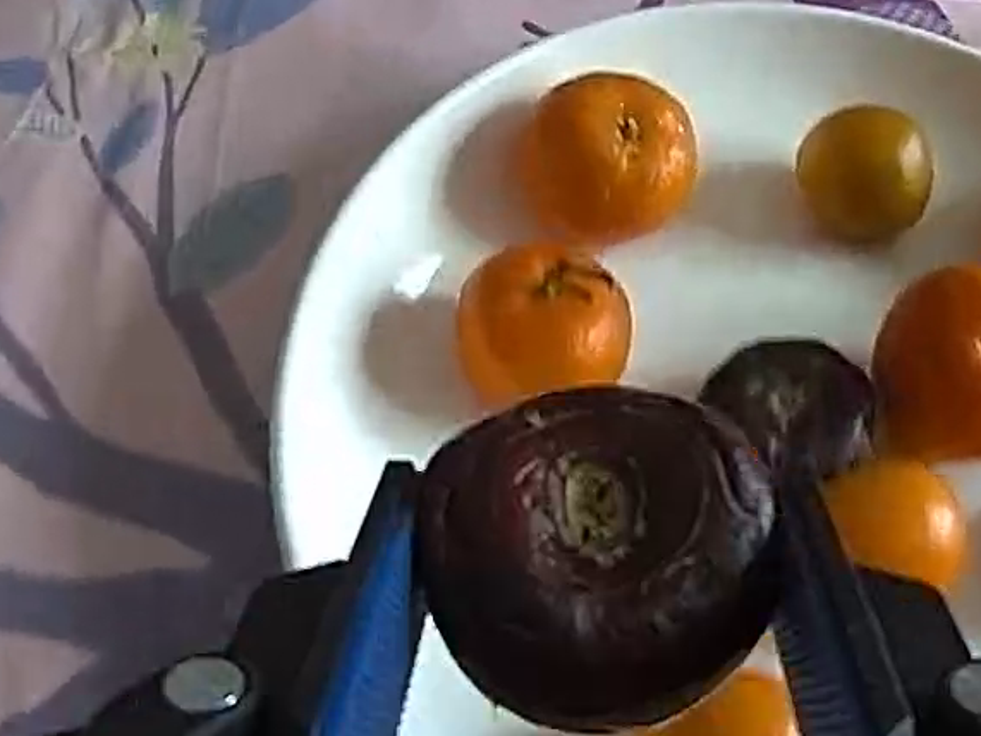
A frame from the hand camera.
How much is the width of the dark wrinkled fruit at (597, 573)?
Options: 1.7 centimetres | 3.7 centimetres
3.7 centimetres
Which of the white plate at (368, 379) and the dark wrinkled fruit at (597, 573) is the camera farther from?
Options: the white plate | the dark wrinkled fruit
the white plate
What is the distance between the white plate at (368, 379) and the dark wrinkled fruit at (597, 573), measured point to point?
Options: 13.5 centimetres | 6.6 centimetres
13.5 centimetres
